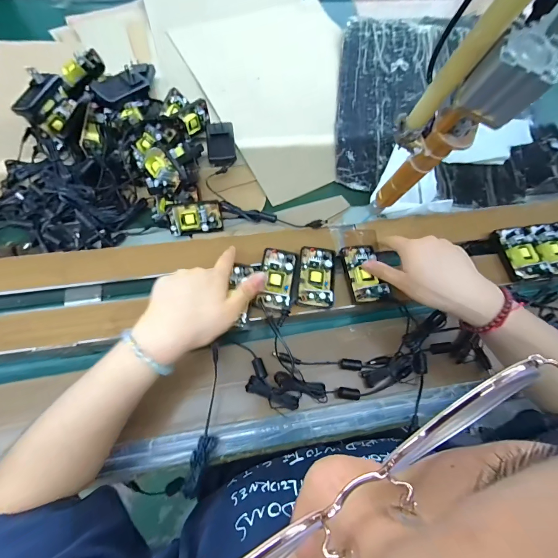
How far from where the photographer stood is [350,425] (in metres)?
0.375

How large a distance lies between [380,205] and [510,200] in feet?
1.054

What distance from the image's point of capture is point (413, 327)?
437 mm

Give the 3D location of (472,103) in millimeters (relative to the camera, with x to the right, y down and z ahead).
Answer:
(138, -125, 211)

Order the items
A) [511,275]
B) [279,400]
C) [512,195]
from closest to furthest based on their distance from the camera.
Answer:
[279,400] < [511,275] < [512,195]

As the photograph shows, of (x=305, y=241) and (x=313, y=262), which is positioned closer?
(x=313, y=262)

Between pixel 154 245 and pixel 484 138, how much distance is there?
586mm

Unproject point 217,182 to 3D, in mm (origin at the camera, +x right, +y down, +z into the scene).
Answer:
(-101, -160, 490)

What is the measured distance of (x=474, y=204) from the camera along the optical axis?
0.524 m

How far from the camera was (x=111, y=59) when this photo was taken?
1.950 feet

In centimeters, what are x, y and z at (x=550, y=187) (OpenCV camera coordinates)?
(47.7, -16.0, 51.9)

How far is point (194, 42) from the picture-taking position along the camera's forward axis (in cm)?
62.2

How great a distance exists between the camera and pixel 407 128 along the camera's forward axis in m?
0.264

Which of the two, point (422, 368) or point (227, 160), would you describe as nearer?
point (422, 368)

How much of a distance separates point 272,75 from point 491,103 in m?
0.512

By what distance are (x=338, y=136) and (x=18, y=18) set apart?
93.9 cm

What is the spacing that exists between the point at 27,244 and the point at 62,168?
12.4 cm

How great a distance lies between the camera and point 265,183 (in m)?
0.517

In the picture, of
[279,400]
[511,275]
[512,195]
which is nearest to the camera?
[279,400]

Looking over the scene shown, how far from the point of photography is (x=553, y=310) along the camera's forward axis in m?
0.437

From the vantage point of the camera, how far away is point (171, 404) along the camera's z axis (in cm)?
47.9

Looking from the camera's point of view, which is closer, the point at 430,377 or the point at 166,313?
the point at 166,313

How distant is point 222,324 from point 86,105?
0.425 meters
